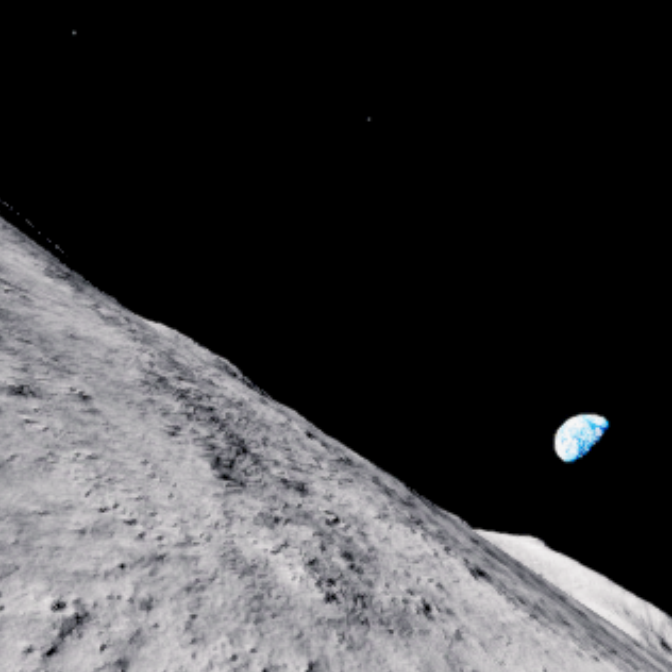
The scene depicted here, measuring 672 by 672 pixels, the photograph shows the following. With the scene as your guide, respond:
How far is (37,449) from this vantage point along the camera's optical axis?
60.9 ft

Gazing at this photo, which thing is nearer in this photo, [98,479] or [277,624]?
[277,624]

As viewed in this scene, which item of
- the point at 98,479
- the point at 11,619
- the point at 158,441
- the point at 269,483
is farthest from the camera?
the point at 269,483

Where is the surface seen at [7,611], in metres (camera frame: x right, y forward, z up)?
(-5.36, 10.91, -4.57)

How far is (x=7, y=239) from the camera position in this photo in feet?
276

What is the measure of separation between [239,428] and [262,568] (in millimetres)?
23498

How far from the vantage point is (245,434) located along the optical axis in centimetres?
4061

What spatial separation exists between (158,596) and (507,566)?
204 feet

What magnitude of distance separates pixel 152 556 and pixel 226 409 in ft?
104

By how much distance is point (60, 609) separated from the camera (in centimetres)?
1166

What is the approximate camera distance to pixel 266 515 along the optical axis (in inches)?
957

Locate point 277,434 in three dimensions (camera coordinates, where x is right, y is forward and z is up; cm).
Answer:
(-431, 5114, -781)

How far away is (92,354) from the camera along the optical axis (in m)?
36.6

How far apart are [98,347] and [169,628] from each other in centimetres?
2928

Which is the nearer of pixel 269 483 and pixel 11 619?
pixel 11 619

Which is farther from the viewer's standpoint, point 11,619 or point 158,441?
point 158,441

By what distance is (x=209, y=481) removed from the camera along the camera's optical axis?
2461 cm

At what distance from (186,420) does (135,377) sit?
514 cm

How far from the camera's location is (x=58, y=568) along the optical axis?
13.0 metres

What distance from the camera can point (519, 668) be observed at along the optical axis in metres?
21.2

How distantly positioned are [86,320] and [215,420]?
16.2 metres

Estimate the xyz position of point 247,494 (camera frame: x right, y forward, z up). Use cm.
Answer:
(-338, 2591, -628)

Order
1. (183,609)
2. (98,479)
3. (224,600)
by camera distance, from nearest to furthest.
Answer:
(183,609), (224,600), (98,479)
